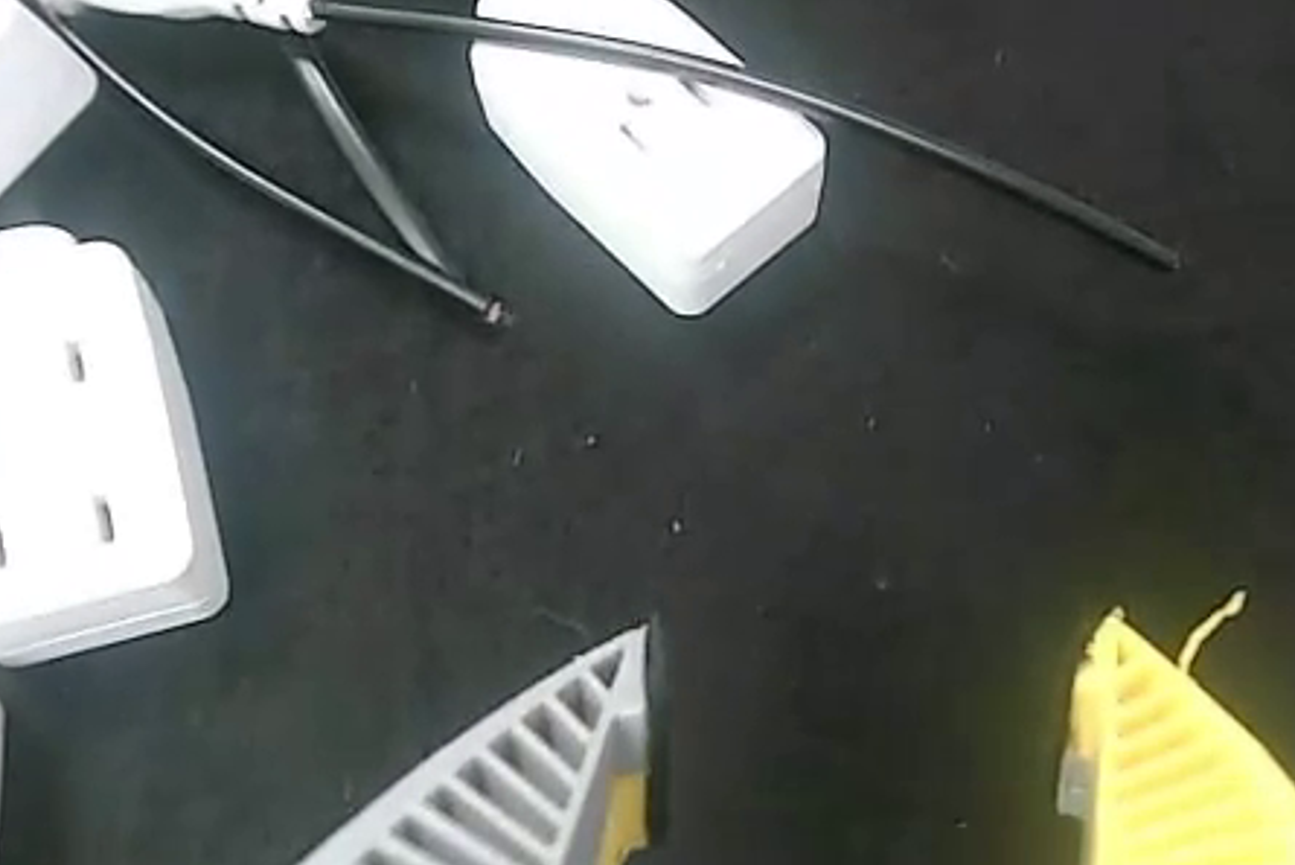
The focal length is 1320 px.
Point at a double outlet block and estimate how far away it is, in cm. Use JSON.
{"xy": [50, 447], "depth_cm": 15.9}
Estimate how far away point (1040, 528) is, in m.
0.194
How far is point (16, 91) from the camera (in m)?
0.169
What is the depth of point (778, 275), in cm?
20.1
